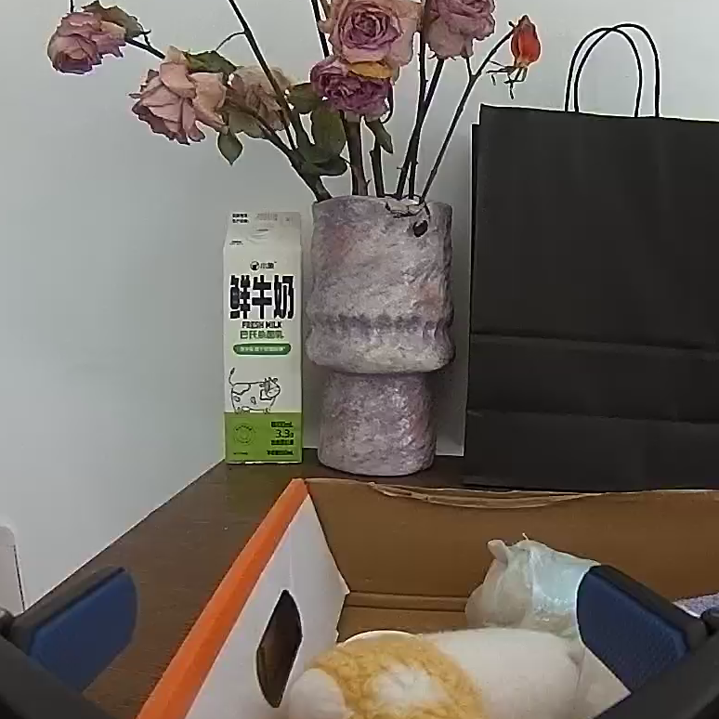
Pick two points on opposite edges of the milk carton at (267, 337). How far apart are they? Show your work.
Actual size ≈ 7.2 cm
Opposite edges: (224, 337), (301, 337)
Apparent size = 301 − 224 = 77 px
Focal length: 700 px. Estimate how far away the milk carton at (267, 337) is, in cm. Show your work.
Distance = focal length × actual size / apparent size = 700 × 7.2 / 77 = 65.5 cm
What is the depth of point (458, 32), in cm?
48.7
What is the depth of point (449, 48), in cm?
49.8
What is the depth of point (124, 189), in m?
0.742
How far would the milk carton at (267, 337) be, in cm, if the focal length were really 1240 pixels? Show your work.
Distance = focal length × actual size / apparent size = 1240 × 7.2 / 77 = 115.9 cm
